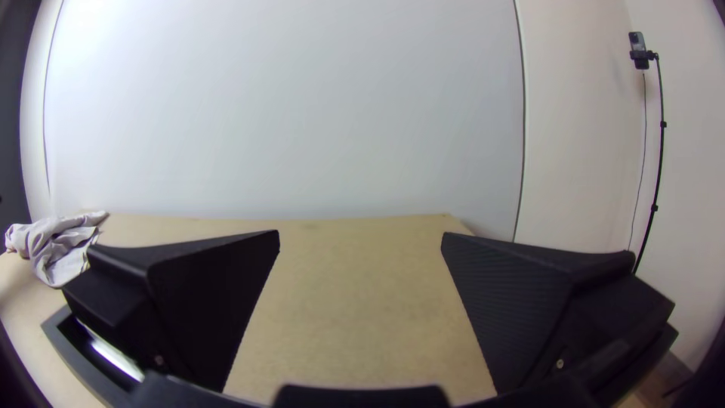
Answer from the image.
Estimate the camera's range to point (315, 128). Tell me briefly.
Its depth is about 56.4 cm.

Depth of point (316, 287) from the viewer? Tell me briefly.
About 31.8 cm.

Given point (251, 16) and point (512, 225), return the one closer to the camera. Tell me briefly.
It looks like point (251, 16) is nearer.

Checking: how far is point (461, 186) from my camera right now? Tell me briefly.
The depth is 62.7 cm.

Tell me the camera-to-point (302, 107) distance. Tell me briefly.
The camera is 55.3 cm from point (302, 107).

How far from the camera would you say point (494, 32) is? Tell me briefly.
Roughly 56.3 cm.

